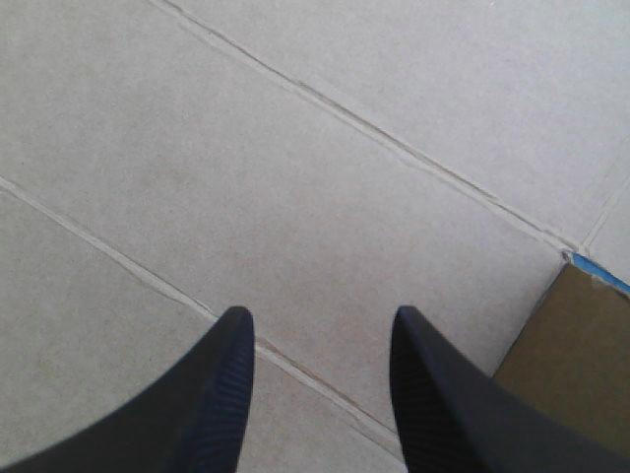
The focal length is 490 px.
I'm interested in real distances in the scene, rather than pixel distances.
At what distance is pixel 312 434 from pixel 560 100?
165 mm

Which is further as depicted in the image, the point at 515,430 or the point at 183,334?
the point at 183,334

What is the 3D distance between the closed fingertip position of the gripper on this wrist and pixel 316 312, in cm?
7.8

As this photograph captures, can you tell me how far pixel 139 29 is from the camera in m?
0.203

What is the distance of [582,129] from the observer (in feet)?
0.610

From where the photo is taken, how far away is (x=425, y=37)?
0.191 metres

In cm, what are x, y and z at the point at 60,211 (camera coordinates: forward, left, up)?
(21.0, 10.9, 0.1)

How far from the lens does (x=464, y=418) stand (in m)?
0.073

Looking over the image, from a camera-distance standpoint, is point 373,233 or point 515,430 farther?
point 373,233

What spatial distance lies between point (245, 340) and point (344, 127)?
0.111 metres

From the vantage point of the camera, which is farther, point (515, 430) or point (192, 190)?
point (192, 190)

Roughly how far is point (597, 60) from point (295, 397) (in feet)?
0.578

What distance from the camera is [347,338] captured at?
19.9cm

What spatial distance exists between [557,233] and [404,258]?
0.193ft

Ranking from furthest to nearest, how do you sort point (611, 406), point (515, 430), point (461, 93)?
point (461, 93)
point (611, 406)
point (515, 430)

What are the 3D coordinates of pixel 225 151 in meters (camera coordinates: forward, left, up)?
(0.201, 0.037, 0.026)

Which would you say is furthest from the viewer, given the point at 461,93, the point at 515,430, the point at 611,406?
the point at 461,93

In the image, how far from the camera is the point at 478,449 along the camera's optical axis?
6.4cm

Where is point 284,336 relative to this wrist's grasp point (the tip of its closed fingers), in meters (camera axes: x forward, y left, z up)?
(0.079, 0.014, -0.019)

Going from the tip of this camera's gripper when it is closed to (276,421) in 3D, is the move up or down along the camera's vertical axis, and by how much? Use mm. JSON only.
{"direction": "down", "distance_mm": 54}

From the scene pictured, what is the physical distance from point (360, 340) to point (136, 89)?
0.457ft

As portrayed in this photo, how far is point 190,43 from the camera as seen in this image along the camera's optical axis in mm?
201

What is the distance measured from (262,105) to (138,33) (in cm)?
6.0

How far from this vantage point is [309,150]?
0.648ft

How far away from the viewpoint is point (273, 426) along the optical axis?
204mm

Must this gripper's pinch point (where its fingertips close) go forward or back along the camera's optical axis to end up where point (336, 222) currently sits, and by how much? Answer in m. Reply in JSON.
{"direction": "forward", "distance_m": 0.075}

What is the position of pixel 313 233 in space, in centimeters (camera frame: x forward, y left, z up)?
(19.9, 0.0, -0.8)
